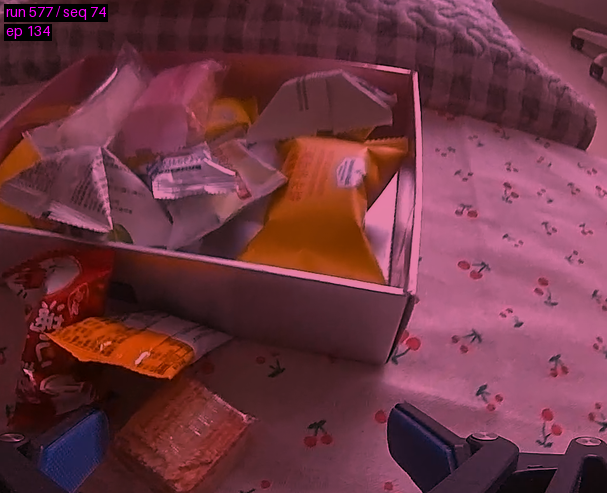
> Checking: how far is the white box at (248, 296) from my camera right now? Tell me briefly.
About 176 mm.
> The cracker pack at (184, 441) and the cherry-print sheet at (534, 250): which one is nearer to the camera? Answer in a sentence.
The closer one is the cracker pack.
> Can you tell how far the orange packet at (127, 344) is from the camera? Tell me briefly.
153 mm, roughly.
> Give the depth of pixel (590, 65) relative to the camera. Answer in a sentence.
The depth is 1356 mm.
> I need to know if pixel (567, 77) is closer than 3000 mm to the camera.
Yes.
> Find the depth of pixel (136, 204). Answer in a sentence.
I'd estimate 211 mm.
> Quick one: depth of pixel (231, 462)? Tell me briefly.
About 152 mm.
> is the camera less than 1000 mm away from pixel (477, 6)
Yes.
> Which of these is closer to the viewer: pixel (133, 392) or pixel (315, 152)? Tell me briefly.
Pixel (133, 392), it seems.
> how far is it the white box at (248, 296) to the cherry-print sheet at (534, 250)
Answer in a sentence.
It's about 171 mm.
